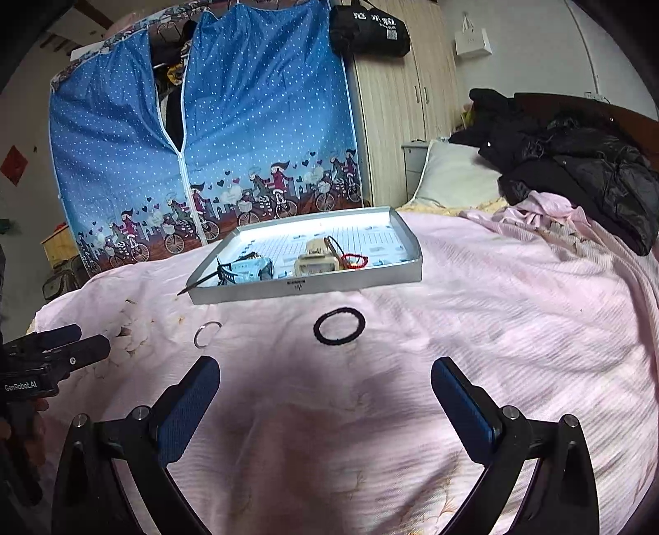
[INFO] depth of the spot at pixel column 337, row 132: 39.0 in.
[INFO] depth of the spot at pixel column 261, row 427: 6.9 in.
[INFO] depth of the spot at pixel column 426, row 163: 31.7 in.
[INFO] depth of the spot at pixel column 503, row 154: 21.3 in.
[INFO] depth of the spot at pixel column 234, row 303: 13.5 in.
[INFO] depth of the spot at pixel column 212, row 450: 6.0 in.
